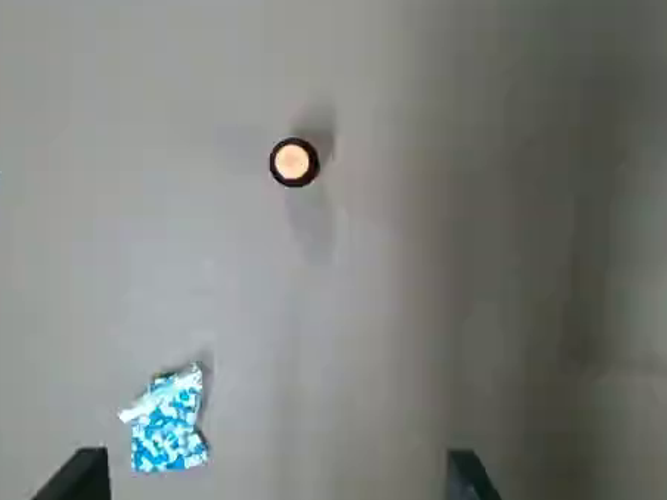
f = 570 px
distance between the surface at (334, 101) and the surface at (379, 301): 21.1 cm
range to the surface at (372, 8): 57.1 cm
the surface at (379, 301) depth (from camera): 60.7 cm
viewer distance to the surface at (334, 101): 58.1 cm
